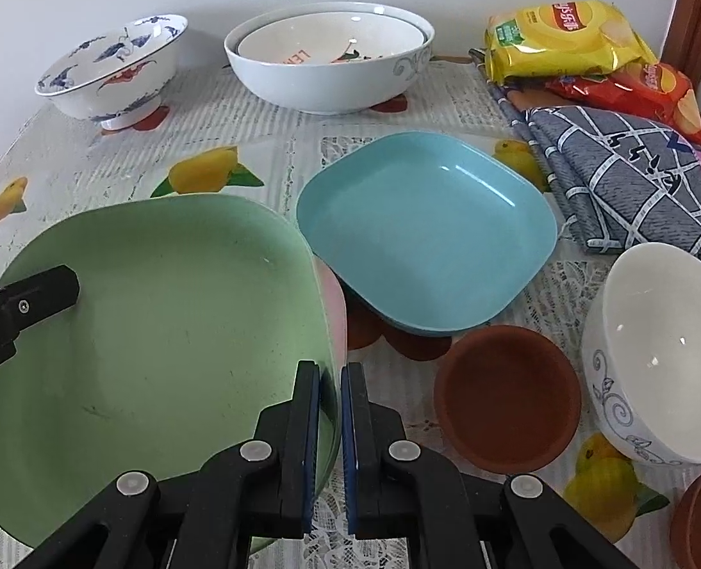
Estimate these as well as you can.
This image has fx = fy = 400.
Is the spot at pixel x=605, y=226 in excess of 40 centimeters from the lens? nope
Camera distance of the blue square plate at x=425, y=235? Round it. about 24 centimeters
Measure the straight-line distance from the big green plate at x=156, y=350 to the round table at x=258, y=120. Round it. about 26 centimeters
Which is nearer to the camera, would you say: the big green plate at x=156, y=350 or the round table at x=258, y=120? the big green plate
Need depth of the spot at pixel x=36, y=45 from the camera. Round it. about 34 centimeters
which of the spot at pixel x=452, y=252 and the brown dish at x=508, y=395 does the camera see from farther away the spot at pixel x=452, y=252
What's farther from the viewpoint: the spot at pixel x=488, y=406 or the spot at pixel x=55, y=252? the spot at pixel x=488, y=406
